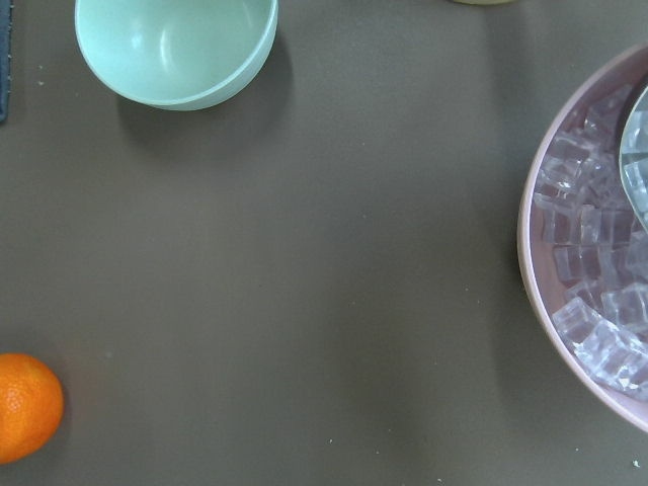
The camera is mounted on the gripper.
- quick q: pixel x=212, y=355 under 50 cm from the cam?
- yep
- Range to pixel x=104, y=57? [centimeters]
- roughly 31.3 cm
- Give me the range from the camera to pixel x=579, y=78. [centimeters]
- roughly 31.2 cm
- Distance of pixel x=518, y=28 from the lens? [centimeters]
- roughly 32.0 cm
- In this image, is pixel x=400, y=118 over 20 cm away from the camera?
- yep
